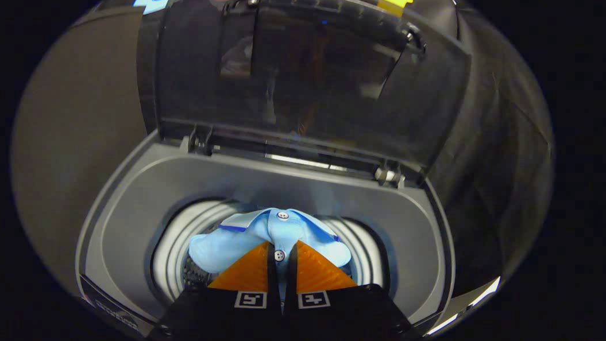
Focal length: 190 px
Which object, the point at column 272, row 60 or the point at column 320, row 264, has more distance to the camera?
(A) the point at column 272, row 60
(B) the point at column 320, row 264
(A)

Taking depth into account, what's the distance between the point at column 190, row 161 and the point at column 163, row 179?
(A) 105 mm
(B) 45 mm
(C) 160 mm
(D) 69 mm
(B)

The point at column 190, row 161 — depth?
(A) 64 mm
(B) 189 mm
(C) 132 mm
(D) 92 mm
(B)

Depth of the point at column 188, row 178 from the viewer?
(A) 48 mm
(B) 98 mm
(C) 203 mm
(C)

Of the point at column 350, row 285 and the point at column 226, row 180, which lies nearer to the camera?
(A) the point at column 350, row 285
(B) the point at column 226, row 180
(A)

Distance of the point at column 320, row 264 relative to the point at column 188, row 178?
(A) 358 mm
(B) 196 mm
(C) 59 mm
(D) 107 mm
(B)

